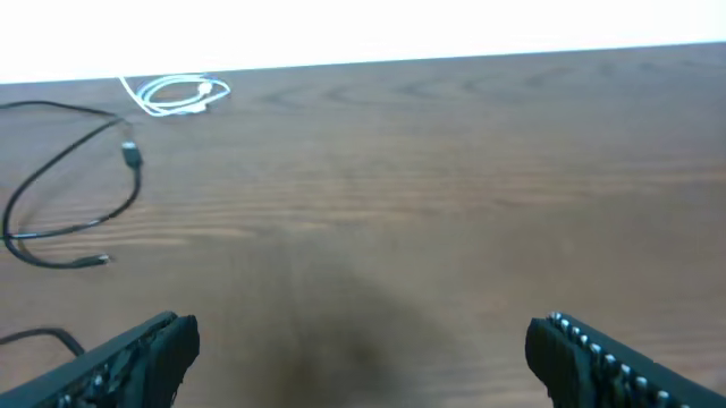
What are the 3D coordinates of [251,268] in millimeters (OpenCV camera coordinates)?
(-100, 55, 321)

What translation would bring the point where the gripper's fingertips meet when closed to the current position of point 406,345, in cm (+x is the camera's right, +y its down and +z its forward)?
(3.1, 7.1, 17.8)

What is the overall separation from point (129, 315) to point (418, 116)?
1.270ft

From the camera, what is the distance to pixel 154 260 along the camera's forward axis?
326mm

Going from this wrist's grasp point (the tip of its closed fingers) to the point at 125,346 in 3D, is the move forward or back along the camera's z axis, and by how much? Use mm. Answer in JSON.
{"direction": "back", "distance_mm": 24}

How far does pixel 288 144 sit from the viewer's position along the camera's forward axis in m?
0.446

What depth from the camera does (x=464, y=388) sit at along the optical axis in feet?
0.829

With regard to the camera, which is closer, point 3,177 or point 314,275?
point 314,275

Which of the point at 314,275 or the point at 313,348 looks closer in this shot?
the point at 313,348

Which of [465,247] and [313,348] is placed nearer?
[313,348]

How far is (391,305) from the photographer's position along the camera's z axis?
0.297 m

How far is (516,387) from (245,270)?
23.0 centimetres

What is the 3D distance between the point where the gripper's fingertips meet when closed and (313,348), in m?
0.195

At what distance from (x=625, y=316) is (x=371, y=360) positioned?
206mm

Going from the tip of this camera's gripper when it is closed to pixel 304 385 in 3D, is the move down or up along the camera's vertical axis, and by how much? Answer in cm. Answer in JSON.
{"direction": "down", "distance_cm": 9.1}

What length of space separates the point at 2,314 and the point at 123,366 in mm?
332

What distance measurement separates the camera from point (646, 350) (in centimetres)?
27.2

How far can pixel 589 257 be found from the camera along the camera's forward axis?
332 mm

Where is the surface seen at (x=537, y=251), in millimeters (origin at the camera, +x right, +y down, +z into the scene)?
(157, 43, 337)

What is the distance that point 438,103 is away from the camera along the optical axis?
0.514m

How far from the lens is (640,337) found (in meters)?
0.279

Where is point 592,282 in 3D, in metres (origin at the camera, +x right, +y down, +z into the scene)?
(0.194, 0.067, 0.314)

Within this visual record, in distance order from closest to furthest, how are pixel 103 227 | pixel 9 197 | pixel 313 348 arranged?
pixel 313 348 < pixel 103 227 < pixel 9 197

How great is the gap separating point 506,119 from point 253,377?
0.423 m

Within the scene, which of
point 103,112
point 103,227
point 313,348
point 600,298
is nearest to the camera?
point 313,348

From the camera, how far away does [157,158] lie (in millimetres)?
427

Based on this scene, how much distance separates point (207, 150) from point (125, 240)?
143mm
